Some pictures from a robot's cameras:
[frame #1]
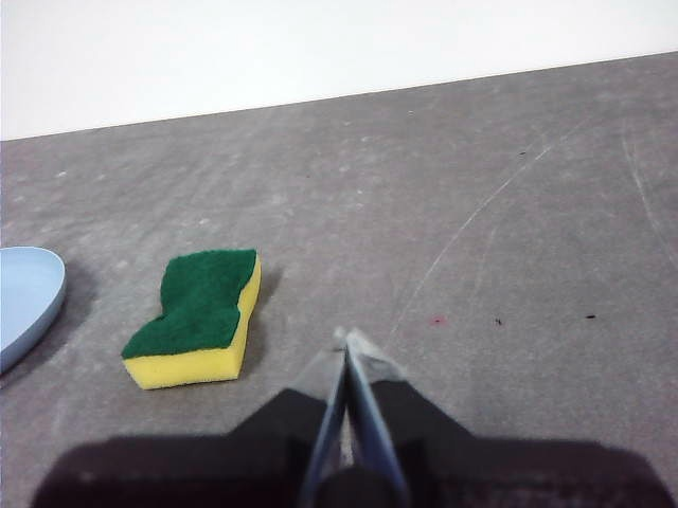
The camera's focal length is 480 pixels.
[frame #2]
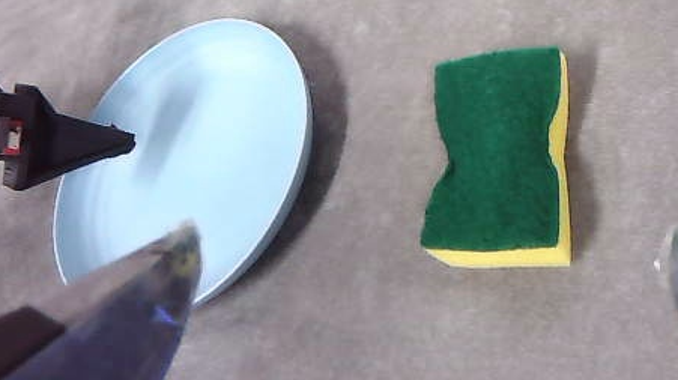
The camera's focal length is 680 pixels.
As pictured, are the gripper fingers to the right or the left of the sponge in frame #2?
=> Left
